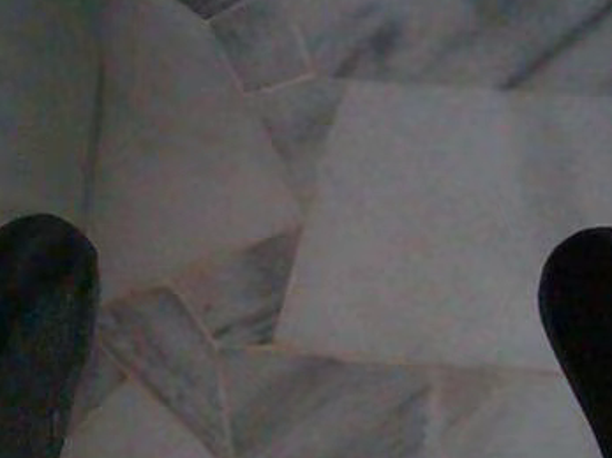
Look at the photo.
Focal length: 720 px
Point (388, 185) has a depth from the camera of 73.6 cm.
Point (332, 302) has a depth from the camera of 71.7 cm.
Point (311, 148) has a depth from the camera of 74.3 cm.
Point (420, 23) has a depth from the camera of 76.6 cm.
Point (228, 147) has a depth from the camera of 74.3 cm.
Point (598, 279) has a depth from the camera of 9.4 cm.
